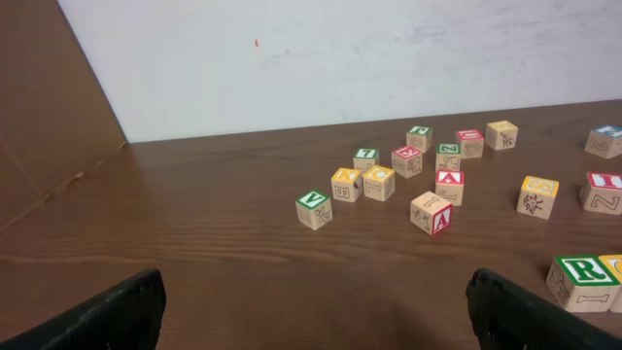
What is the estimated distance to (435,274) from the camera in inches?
11.30

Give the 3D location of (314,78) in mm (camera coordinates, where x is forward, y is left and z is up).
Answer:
(583, -2, 180)

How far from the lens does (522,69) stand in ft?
1.725

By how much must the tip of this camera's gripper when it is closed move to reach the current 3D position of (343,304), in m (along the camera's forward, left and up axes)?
(0.181, -0.027, -0.079)

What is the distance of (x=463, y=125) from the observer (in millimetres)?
532

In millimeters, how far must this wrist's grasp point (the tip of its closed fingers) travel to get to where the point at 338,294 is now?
205

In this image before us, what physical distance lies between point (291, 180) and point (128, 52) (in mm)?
431

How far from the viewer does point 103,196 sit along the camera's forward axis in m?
0.513

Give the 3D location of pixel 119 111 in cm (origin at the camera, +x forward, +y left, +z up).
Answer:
(67.8, 42.1, 13.9)

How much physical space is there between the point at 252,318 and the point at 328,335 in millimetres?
70

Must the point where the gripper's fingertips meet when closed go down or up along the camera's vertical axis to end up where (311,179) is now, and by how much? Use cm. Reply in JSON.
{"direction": "up", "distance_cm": 2.8}

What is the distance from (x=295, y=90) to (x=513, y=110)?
0.392 metres

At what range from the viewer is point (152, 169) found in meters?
0.575

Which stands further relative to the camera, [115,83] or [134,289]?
[115,83]

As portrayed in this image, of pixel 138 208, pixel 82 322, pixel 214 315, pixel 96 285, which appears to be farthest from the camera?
pixel 138 208

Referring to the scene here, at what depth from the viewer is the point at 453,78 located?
54.9cm

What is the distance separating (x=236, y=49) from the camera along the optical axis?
0.575m

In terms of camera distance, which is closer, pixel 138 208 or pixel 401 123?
pixel 138 208

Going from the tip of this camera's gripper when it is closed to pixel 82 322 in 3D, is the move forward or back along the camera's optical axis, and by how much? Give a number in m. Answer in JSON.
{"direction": "back", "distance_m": 0.030}

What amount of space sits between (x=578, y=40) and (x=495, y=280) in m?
0.605

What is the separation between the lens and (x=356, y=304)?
27.4cm

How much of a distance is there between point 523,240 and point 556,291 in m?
0.064

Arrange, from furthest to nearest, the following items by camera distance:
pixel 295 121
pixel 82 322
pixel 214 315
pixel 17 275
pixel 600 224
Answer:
pixel 295 121
pixel 17 275
pixel 600 224
pixel 214 315
pixel 82 322

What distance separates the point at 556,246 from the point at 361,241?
183 mm

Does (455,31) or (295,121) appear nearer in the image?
(455,31)

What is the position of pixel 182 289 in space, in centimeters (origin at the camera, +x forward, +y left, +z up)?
(31.9, 13.3, -11.5)

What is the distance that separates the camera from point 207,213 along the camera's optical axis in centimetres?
42.8
